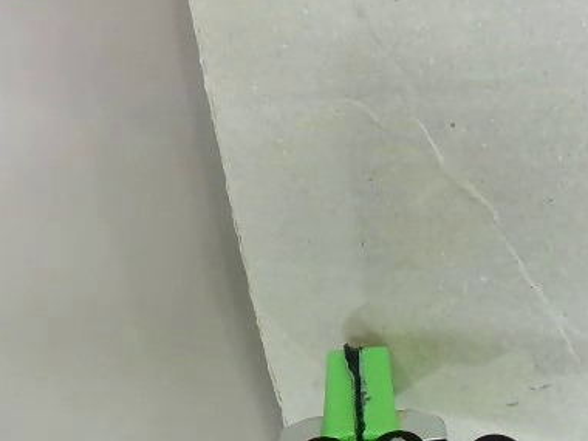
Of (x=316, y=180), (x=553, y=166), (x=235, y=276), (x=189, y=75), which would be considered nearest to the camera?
(x=553, y=166)

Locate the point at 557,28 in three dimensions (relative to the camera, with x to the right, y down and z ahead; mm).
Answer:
(59, -43, 111)

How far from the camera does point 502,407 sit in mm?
150

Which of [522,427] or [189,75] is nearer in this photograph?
[522,427]

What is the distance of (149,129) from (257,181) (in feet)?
0.226

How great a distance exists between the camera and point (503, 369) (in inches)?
5.73

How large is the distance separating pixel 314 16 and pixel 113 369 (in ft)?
0.603

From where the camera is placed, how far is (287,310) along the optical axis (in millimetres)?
161

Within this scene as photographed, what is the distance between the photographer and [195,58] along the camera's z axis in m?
0.187

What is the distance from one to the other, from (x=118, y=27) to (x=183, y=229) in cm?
7.9

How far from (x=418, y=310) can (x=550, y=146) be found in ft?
0.183

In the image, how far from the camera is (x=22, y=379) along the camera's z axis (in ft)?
0.820

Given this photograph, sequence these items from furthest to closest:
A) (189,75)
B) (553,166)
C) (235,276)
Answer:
(235,276), (189,75), (553,166)

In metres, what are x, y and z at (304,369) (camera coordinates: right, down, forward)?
(0.003, 0.045, 0.167)

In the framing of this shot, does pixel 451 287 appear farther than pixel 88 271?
No

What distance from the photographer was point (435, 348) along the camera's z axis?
15.0cm

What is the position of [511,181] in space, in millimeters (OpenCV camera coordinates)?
(52, -9, 127)

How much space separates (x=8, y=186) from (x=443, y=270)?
0.571 ft

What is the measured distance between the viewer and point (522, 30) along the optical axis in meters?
0.113

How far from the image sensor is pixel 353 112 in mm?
134

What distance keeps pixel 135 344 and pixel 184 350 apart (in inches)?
0.89

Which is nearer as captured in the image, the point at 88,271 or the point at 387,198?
the point at 387,198

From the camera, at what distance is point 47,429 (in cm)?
26.1
